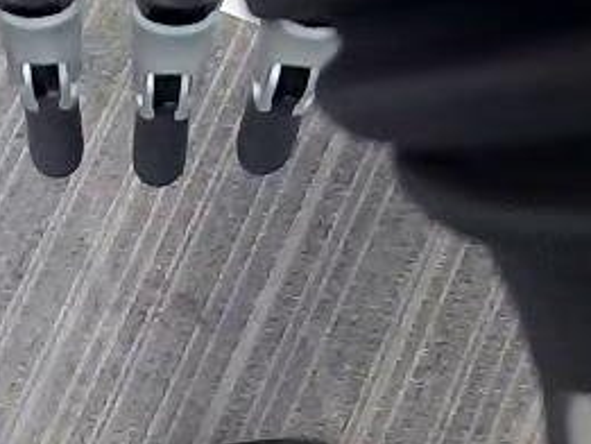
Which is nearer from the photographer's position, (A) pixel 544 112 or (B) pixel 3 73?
(A) pixel 544 112

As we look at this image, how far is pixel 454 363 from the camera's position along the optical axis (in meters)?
0.602

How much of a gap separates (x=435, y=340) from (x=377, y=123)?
55.0cm

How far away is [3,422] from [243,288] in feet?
0.774

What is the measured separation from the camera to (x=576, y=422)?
0.083 metres

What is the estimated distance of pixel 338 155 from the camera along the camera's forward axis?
2.016ft

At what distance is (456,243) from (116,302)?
0.293m

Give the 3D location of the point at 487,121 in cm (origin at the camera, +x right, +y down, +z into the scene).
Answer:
(1.7, -0.9, 6.6)

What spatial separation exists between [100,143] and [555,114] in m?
0.557

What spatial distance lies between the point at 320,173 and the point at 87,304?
9.12 inches

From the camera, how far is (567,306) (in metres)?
0.074

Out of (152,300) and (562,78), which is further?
(152,300)

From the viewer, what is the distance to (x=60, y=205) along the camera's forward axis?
57.1cm

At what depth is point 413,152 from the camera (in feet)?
0.245

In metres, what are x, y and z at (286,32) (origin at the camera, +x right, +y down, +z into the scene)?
(-0.002, -0.038, 0.141)

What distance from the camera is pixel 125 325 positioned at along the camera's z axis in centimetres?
56.8

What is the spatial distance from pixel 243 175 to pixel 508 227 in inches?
21.04

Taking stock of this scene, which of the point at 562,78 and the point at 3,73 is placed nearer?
the point at 562,78

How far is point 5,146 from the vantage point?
0.571 meters

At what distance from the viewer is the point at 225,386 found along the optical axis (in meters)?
0.573

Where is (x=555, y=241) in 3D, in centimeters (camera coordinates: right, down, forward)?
(2.3, 0.2, 6.8)
